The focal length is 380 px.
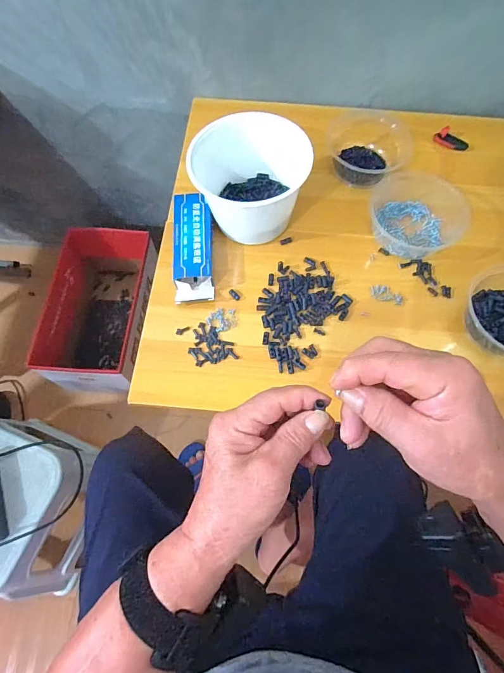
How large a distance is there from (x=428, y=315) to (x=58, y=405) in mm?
923

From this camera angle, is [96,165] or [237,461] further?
[96,165]

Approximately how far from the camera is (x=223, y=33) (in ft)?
2.01

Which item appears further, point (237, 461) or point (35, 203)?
point (35, 203)

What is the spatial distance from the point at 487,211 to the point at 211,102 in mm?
509

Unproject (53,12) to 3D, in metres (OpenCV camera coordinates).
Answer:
(-0.321, -0.524, 0.614)

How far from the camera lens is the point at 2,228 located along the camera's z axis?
3.880 feet

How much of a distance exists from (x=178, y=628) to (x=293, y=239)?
50.2 cm

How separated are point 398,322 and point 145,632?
0.46m

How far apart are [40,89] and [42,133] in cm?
11.3

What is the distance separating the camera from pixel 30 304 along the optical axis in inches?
45.50

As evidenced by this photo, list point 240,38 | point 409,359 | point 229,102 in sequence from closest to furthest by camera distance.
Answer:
1. point 409,359
2. point 240,38
3. point 229,102

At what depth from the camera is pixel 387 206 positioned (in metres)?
0.60

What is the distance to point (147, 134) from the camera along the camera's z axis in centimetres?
81.2

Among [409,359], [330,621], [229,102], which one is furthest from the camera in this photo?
[229,102]

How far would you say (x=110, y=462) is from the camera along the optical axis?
20.03 inches

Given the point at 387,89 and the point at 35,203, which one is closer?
the point at 387,89

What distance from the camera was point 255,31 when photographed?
60.2 centimetres

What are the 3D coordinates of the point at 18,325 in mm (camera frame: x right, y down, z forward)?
(-699, -33, 1133)

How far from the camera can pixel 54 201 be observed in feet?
3.38

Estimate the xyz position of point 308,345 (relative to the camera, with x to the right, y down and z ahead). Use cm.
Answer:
(7.8, 1.3, 52.8)

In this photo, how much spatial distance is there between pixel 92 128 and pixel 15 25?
0.19 m

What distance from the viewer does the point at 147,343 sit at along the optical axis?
1.725ft
